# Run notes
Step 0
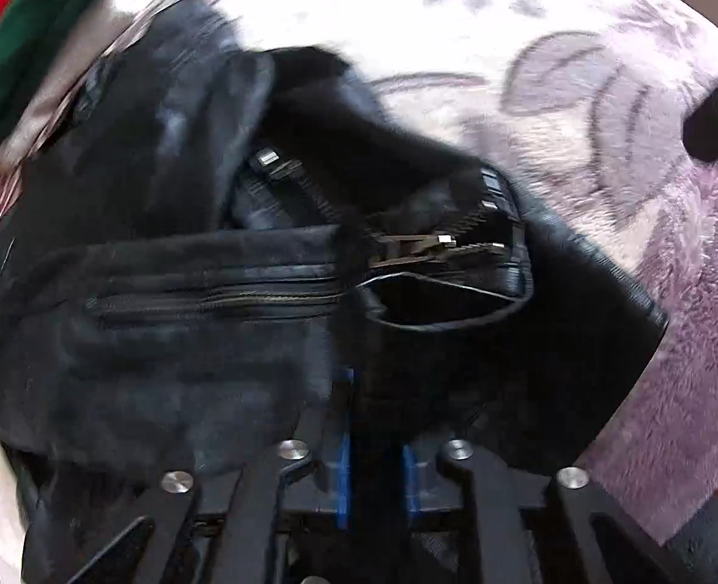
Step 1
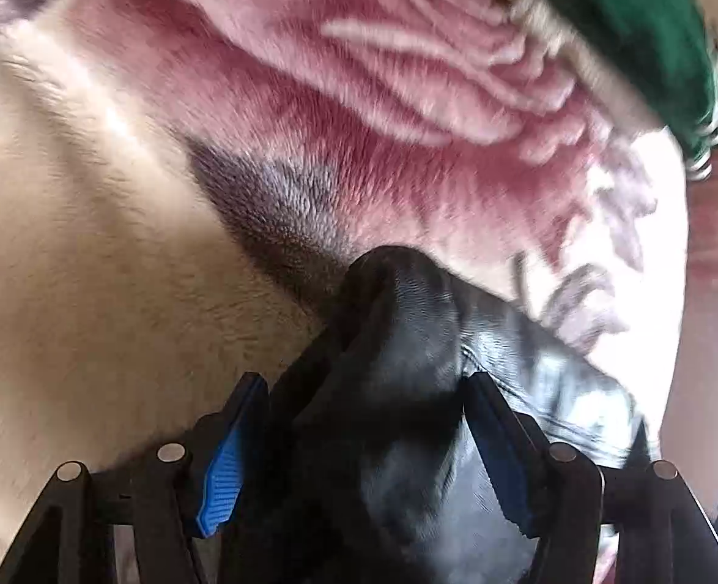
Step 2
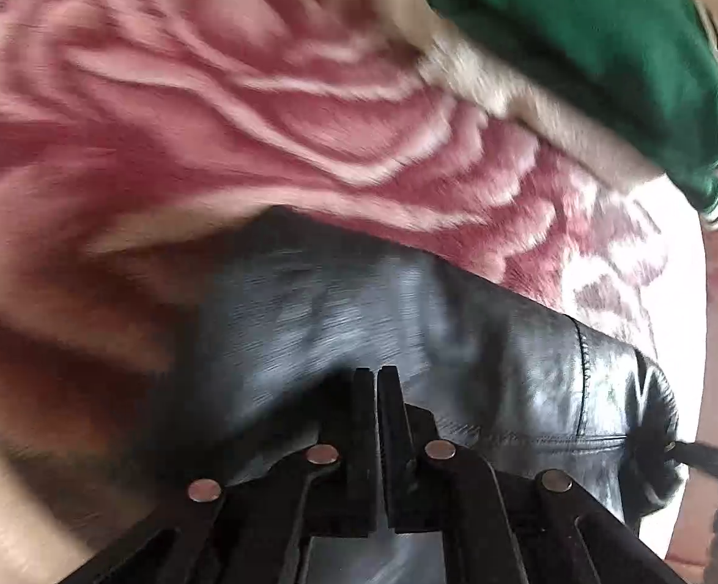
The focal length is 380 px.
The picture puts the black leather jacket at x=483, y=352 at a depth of 15 centimetres.
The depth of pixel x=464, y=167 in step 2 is 23 centimetres.
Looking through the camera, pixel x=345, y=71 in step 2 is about 20 centimetres away.
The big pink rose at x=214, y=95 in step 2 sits 17 centimetres from the camera.
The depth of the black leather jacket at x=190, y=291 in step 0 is 16 centimetres.
